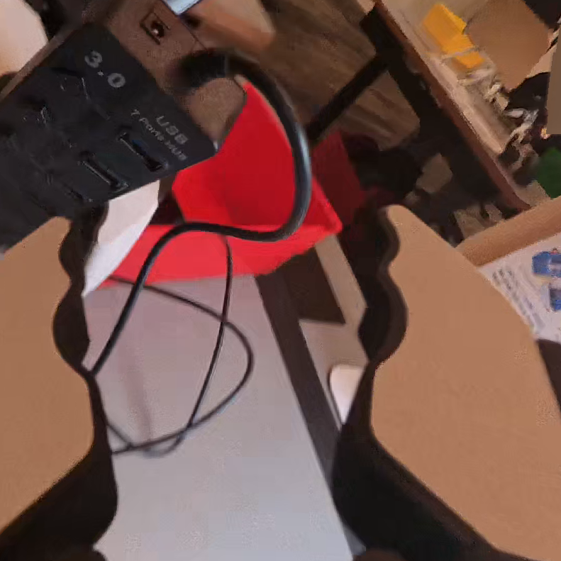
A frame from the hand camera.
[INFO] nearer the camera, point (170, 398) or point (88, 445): Point (88, 445)
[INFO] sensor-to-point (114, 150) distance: 0.160 m
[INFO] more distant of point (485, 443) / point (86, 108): Point (86, 108)
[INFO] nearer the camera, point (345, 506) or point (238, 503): Point (345, 506)
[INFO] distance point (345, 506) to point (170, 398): 0.392 m
